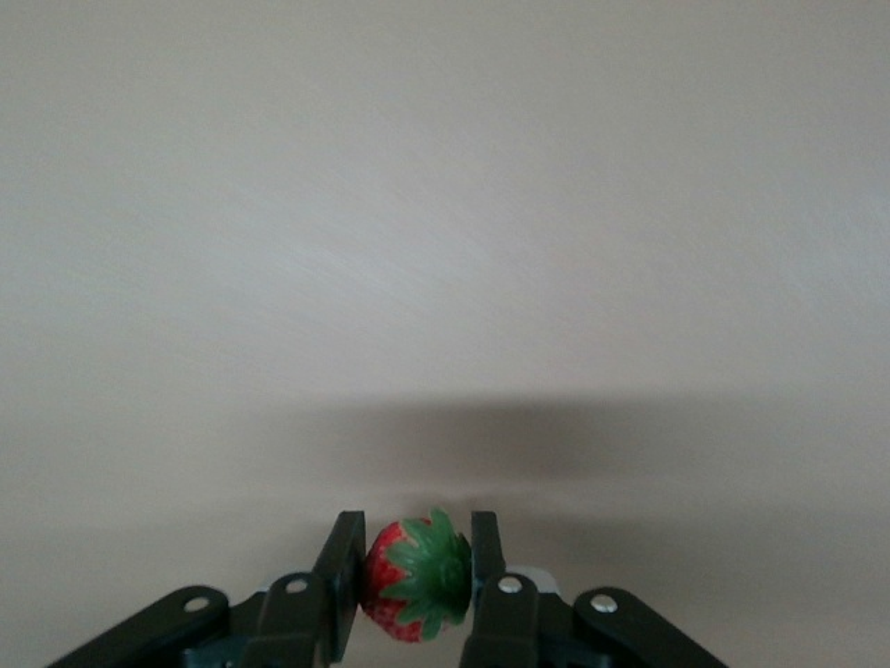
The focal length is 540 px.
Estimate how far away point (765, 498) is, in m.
0.204
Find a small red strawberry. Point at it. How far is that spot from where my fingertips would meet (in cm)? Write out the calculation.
Where the fingertips would meet: pixel (415, 544), depth ~ 16.4 cm
Small red strawberry: pixel (413, 576), depth ~ 14.0 cm
Forward = object depth - fingertip depth = 14.0 - 16.4 = -2.4 cm
Right of the fingertips ~ 0.1 cm
Down from the fingertips ~ 0.0 cm
Straight-line distance = sqrt(forward**2 + right**2 + down**2) = sqrt((-2.4)**2 + 0.1**2 + 0.0**2) = 2.4 cm
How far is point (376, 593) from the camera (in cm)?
14.2
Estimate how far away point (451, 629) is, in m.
0.203
